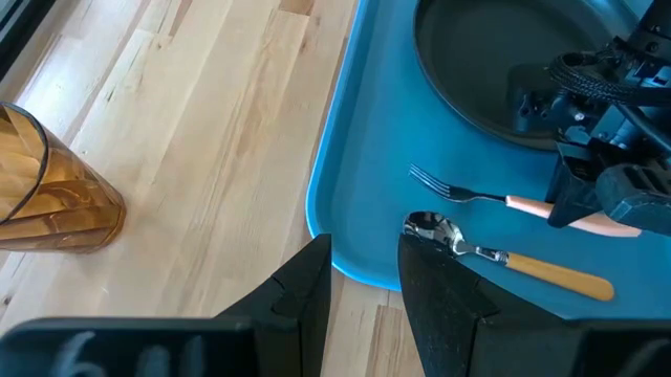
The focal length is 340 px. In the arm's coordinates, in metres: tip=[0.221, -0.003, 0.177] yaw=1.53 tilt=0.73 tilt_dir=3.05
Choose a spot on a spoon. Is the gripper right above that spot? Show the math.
Spoon: at (427, 225)
Spot straight below the gripper: (340, 298)
Error right in the image: about 0.075 m
Error up in the image: about 0.059 m
Image right, in the arm's axes = (cos(yaw), sin(yaw)) = (cos(1.53), sin(1.53)) = (0.041, 0.999)
Image up, in the arm's axes = (-sin(yaw), cos(yaw)) = (-0.999, 0.041)
Move = error right * image right + error up * image up = 0.075 * (0.041, 0.999) + 0.059 * (-0.999, 0.041) = (-0.056, 0.077) m
Target = tip + move = (0.221, -0.003) + (-0.056, 0.077) = (0.165, 0.074) m
Length of the move = sqrt((-0.056)^2 + 0.077^2) = 0.095 m
Lined up (within 0.02 m)? 0.095 >= 0.02, so no
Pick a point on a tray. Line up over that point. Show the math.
Tray: at (392, 129)
Spot straight below the gripper: (340, 298)
Error right in the image: about 0.053 m
Error up in the image: about 0.164 m
Image right, in the arm's axes = (cos(yaw), sin(yaw)) = (cos(1.53), sin(1.53)) = (0.041, 0.999)
Image up, in the arm's axes = (-sin(yaw), cos(yaw)) = (-0.999, 0.041)
Move = error right * image right + error up * image up = 0.053 * (0.041, 0.999) + 0.164 * (-0.999, 0.041) = (-0.162, 0.060) m
Target = tip + move = (0.221, -0.003) + (-0.162, 0.060) = (0.059, 0.057) m
Length of the move = sqrt((-0.162)^2 + 0.060^2) = 0.173 m
Lined up before moving (within 0.02 m)? 0.173 >= 0.02, so no
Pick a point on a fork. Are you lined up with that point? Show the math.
Fork: at (594, 224)
Spot straight below the gripper: (340, 298)
Error right in the image: about 0.211 m
Error up in the image: about 0.055 m
Image right, in the arm's axes = (cos(yaw), sin(yaw)) = (cos(1.53), sin(1.53)) = (0.041, 0.999)
Image up, in the arm's axes = (-sin(yaw), cos(yaw)) = (-0.999, 0.041)
Move = error right * image right + error up * image up = 0.211 * (0.041, 0.999) + 0.055 * (-0.999, 0.041) = (-0.046, 0.213) m
Target = tip + move = (0.221, -0.003) + (-0.046, 0.213) = (0.175, 0.210) m
Length of the move = sqrt((-0.046)^2 + 0.213^2) = 0.218 m
Lined up (within 0.02 m)? 0.218 >= 0.02, so no
